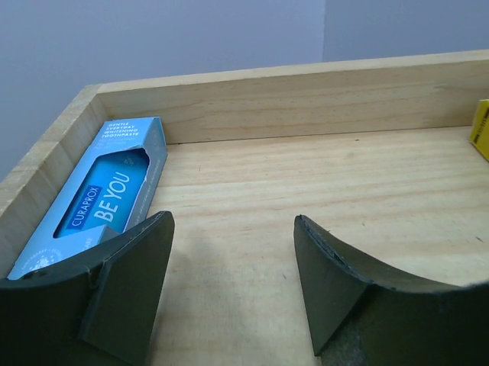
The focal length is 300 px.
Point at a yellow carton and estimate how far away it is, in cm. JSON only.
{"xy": [479, 136], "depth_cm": 19.4}
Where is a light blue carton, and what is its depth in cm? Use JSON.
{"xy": [104, 198], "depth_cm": 16.4}
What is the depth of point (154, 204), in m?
0.194
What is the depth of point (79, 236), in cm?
13.8
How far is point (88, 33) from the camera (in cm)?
39.5
